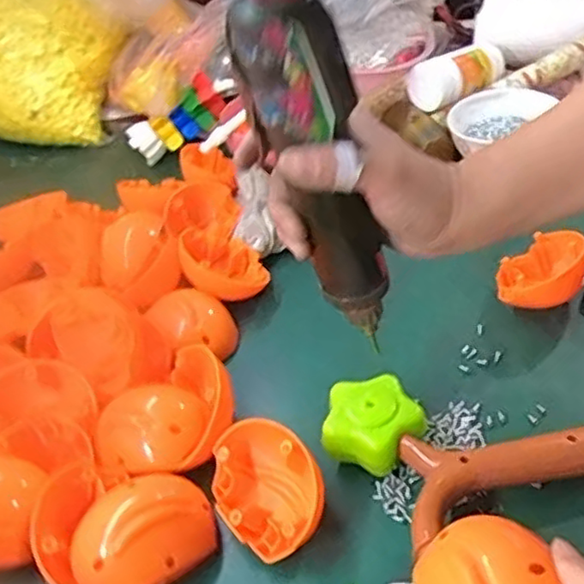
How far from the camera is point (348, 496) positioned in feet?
1.50

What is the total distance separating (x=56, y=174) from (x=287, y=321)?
0.44 m

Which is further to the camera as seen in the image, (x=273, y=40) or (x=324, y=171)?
(x=324, y=171)

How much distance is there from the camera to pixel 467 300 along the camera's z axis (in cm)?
56.1

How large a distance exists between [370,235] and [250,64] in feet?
0.41

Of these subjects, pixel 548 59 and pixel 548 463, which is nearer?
pixel 548 463

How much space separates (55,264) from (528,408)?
1.495 feet

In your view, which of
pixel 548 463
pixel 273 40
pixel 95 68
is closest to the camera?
pixel 273 40

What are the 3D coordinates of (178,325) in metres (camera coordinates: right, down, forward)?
(-0.095, 0.028, 0.572)

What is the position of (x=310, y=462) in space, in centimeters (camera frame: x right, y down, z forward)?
(1.2, 10.9, 42.9)

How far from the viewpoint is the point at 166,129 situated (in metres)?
0.82

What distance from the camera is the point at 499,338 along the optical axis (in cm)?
53.3

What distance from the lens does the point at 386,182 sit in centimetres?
32.8

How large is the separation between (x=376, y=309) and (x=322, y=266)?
0.179ft

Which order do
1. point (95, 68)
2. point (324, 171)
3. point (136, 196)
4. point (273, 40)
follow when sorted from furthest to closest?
point (95, 68) → point (136, 196) → point (324, 171) → point (273, 40)

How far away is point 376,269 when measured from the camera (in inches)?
15.51

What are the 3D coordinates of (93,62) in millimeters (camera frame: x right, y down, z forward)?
(-261, -303, 898)

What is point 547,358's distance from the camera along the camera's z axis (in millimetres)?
515

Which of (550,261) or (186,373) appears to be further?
(550,261)

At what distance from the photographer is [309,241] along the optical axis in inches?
14.48

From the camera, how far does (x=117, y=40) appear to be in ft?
3.00

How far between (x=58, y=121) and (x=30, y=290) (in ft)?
1.06

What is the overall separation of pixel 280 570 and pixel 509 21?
69.1cm
